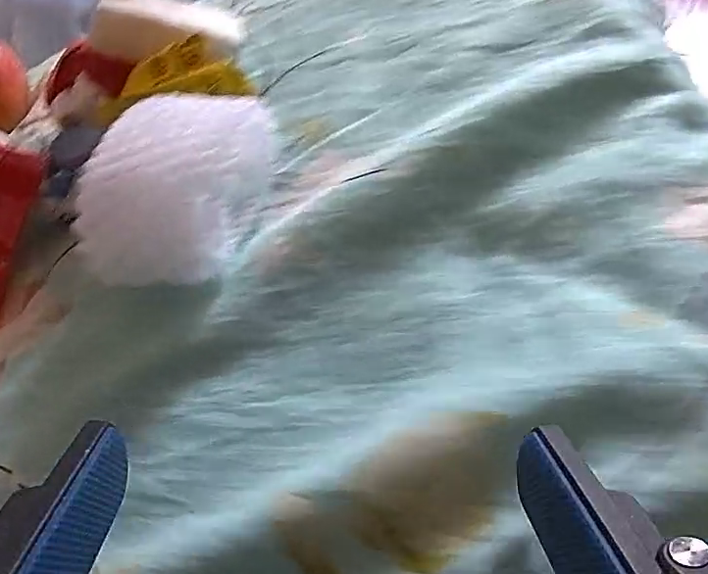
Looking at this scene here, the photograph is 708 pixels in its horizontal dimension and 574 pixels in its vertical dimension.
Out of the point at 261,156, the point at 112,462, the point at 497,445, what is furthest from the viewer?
the point at 261,156

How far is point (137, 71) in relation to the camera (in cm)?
25.8

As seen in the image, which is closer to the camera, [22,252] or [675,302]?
[675,302]

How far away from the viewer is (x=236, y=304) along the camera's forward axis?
198mm

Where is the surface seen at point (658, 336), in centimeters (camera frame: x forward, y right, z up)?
(13.5, 7.5, -1.2)

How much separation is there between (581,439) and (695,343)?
3.8 cm

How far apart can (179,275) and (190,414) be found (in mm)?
48

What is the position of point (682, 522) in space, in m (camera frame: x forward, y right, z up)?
(0.108, 0.070, -0.050)

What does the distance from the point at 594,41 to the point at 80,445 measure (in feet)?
0.758

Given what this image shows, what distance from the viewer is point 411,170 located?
0.200 meters

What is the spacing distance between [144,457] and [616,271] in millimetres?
150

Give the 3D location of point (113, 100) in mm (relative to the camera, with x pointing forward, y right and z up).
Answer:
(269, -117, 91)

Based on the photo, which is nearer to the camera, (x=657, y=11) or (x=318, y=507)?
(x=318, y=507)

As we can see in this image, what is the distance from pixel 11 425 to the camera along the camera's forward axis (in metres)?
0.204

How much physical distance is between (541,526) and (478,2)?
0.256 meters

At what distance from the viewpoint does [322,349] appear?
18.1 centimetres

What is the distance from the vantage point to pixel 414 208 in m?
0.196

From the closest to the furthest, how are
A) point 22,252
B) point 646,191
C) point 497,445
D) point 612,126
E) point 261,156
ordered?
point 497,445, point 646,191, point 612,126, point 261,156, point 22,252

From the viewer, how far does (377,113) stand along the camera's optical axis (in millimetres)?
245

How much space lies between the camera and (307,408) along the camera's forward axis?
0.554 ft

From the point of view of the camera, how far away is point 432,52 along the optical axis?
258 mm

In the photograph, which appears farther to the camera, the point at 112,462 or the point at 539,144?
the point at 539,144

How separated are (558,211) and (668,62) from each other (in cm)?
9.3
